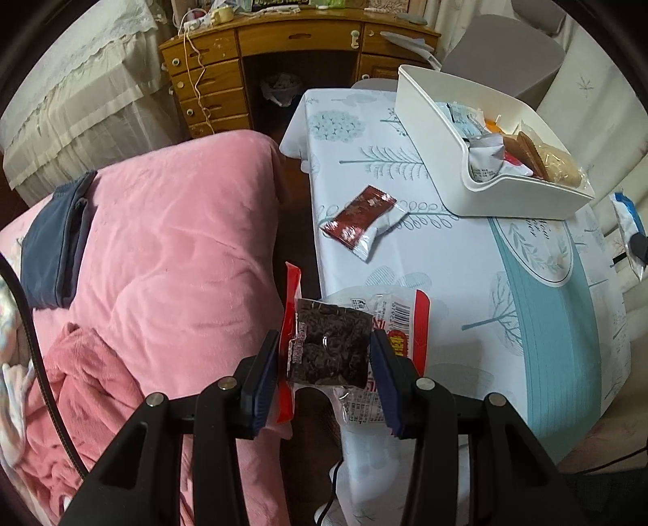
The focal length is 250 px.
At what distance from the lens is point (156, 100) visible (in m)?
0.743

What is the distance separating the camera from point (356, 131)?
1.019 feet

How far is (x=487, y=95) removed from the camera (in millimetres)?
287

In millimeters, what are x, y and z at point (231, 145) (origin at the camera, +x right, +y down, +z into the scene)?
(-198, -281, 466)

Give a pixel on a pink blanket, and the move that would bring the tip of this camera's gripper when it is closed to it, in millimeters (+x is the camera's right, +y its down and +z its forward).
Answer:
(161, 251), offset (-287, -76, 250)

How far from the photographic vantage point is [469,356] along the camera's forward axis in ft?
0.656

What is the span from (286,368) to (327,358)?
0.060 ft

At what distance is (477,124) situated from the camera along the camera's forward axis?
0.988 ft

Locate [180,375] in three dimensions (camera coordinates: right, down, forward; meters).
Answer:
(-0.209, 0.148, 0.302)

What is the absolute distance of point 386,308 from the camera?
134 millimetres

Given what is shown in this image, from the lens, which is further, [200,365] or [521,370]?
[200,365]

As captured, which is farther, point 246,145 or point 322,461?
point 322,461

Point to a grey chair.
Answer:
[502,53]

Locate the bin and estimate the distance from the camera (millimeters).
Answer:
[429, 134], 246 millimeters

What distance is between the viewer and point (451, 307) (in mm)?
218

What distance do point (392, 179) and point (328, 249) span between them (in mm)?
125

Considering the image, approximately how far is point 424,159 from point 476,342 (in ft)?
0.757

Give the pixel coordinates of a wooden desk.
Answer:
(291, 49)

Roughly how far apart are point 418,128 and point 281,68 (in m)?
1.389

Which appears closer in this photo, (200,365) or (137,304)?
(200,365)

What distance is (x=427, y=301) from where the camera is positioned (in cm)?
14.1
